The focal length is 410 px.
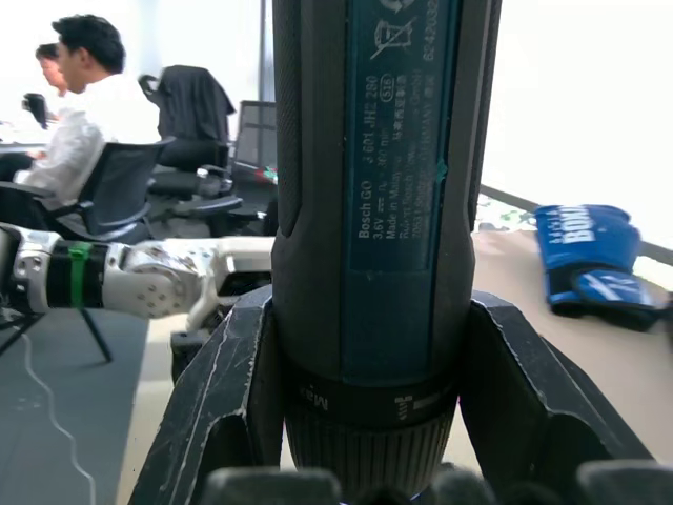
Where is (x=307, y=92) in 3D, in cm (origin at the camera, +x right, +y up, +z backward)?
(-0.5, 2.3, -6.0)

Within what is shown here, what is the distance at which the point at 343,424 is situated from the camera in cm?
7.5

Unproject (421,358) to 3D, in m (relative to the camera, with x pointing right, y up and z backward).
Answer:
(0.014, -0.019, -0.071)

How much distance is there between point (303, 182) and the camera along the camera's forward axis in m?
0.064

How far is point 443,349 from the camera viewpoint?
7.3cm

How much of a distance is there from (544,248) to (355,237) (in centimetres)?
70.4

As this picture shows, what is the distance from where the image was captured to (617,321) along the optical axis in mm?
552

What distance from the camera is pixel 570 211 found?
2.313 ft

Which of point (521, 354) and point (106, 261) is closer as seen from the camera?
point (521, 354)

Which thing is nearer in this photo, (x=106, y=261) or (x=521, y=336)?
(x=521, y=336)

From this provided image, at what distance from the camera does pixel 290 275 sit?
69 millimetres

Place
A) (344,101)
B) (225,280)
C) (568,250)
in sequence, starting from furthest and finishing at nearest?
(568,250) > (225,280) > (344,101)

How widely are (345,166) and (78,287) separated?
0.368 m

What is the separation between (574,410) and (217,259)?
0.307 m

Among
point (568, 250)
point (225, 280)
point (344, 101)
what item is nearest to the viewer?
point (344, 101)

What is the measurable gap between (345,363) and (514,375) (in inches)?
1.05

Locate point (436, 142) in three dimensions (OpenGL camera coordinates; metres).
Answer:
(0.014, 0.016, -0.061)

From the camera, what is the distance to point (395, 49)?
57 mm

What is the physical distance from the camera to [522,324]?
0.072m

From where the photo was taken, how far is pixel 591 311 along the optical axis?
0.574 metres

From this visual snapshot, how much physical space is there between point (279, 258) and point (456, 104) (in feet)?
0.122

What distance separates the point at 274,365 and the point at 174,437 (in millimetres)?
23

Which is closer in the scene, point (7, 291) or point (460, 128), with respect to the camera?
point (460, 128)
